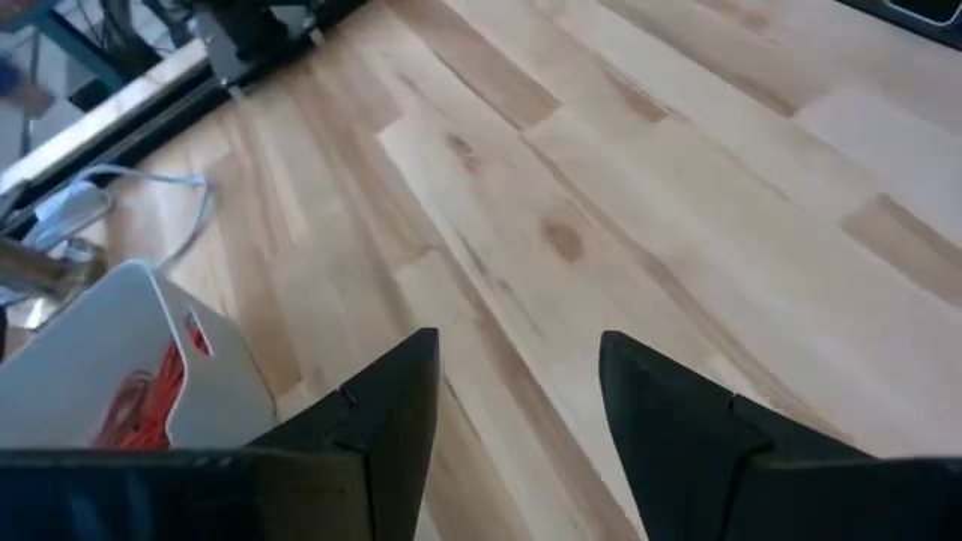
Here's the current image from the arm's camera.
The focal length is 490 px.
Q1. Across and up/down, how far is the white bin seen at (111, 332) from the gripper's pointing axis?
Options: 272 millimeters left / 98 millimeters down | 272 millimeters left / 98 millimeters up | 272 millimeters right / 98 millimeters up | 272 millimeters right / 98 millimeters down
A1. 272 millimeters left / 98 millimeters down

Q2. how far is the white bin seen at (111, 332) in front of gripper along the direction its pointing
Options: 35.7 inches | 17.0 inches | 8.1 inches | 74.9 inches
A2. 8.1 inches

